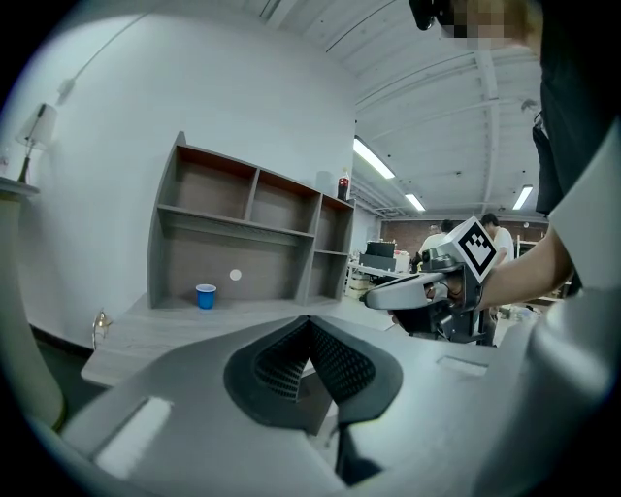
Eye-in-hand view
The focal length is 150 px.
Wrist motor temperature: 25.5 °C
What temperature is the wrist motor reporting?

The wrist motor is reporting 25.5 °C.

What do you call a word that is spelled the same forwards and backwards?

A word spelled the same forwards and backwards is called a palindrome.

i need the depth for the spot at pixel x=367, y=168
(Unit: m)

2.95

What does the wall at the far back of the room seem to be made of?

Brick

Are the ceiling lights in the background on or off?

On

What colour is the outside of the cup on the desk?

Blue

